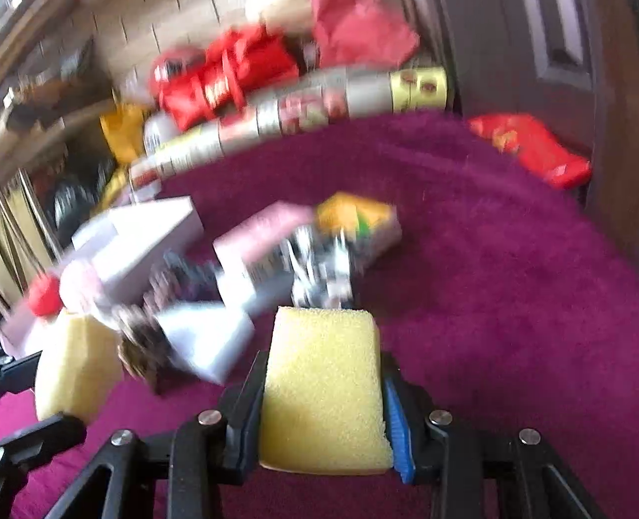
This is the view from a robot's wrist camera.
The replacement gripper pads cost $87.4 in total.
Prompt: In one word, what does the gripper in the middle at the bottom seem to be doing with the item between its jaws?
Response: Holding

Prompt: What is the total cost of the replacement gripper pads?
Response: The replacement gripper pads cost $87.4 in total.

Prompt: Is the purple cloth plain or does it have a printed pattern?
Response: plain, no printed pattern

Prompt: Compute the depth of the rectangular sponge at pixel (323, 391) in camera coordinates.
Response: I'd estimate 3.6 inches.

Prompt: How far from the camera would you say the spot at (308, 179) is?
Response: It's 16.4 inches away.

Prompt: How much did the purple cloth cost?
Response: I can't tell what the cloth cost from the photo.

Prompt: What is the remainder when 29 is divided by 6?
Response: The remainder is 5

